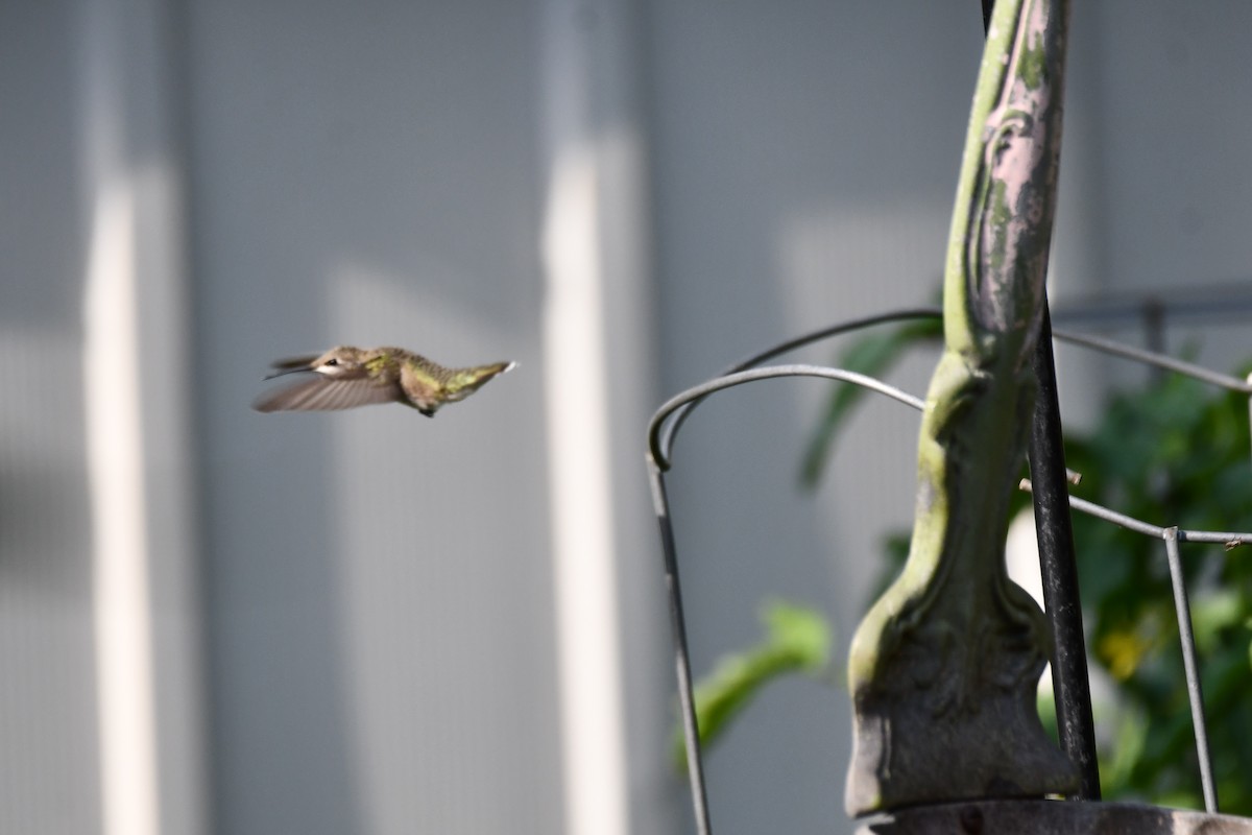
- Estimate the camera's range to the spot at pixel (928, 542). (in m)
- 0.499 meters.
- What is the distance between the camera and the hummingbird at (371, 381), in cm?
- About 71.6 centimeters from the camera.
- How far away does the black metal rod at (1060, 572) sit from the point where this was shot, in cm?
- 64.4 centimeters, roughly.
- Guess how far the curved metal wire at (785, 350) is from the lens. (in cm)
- I'd say 70.1 centimeters.
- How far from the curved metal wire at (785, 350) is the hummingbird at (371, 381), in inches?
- They're about 5.5 inches apart.
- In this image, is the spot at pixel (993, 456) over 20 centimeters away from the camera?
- yes
